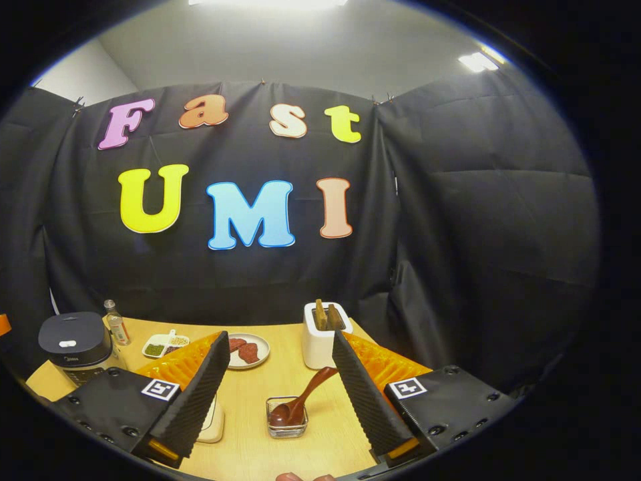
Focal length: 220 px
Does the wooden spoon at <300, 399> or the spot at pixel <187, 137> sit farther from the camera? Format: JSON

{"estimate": "spot at pixel <187, 137>"}

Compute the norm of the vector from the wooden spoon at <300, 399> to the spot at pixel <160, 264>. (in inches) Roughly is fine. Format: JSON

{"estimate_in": 30}

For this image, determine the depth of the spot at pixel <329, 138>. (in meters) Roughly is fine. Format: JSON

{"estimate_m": 0.96}

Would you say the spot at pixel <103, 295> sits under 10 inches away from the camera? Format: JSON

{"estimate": false}

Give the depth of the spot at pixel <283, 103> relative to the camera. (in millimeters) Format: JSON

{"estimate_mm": 861}

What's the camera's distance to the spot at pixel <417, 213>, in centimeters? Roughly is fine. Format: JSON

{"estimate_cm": 95}

